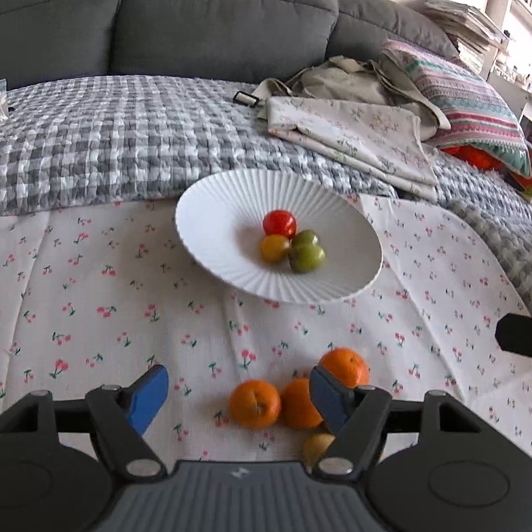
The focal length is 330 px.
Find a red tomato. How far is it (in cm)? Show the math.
Location: (280, 223)
Edges: (263, 220), (297, 226)
Size in pixels = √((297 − 263)² + (226 − 220)²) = 35 px
Actual size ≈ 3.6 cm
Distance = focal length × actual size / size in pixels = 330 × 3.6 / 35 = 33.9 cm
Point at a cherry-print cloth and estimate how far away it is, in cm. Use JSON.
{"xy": [46, 316], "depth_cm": 25.3}
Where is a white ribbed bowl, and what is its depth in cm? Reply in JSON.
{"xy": [208, 228], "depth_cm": 32.1}
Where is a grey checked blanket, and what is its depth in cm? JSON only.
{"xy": [112, 141], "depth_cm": 35.7}
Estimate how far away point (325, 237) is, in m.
0.354
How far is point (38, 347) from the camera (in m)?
0.233
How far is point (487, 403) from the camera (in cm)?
24.5
